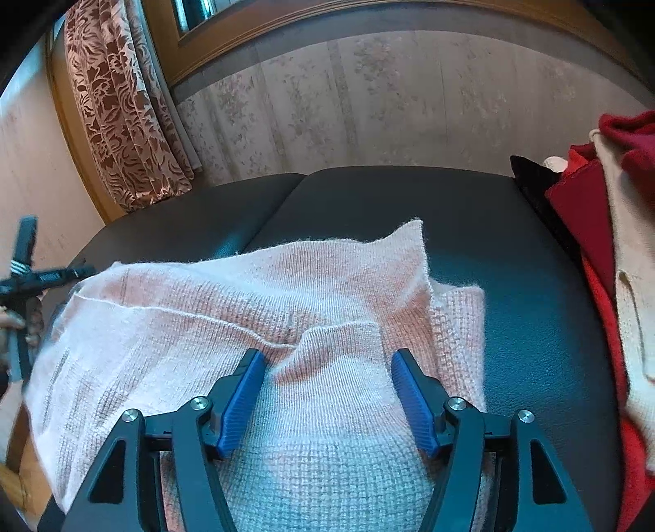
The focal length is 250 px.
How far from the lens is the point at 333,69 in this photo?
0.358m

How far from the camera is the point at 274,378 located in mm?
117

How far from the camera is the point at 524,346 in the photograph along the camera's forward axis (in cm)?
12.9

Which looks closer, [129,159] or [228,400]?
[228,400]

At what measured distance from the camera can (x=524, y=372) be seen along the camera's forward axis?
0.387 ft

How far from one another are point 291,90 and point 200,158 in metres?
0.344

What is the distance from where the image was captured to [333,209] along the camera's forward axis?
0.951 feet

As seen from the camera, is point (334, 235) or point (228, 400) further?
point (334, 235)

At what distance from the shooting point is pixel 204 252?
0.941ft

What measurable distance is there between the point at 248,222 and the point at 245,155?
1.190 ft

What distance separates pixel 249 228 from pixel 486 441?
0.309m

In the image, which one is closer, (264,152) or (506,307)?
(506,307)

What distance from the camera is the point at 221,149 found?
557 millimetres

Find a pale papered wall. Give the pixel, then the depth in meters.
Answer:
[348,102], 0.406 meters

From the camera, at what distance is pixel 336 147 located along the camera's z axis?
48.8 cm

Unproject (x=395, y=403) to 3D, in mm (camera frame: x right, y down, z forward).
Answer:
(29, 52, 102)

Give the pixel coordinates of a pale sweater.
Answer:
[287,311]

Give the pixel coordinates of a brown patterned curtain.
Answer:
(123,115)

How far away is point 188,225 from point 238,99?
13.44 inches

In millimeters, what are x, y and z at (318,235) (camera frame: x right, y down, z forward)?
(-11, -52, 258)
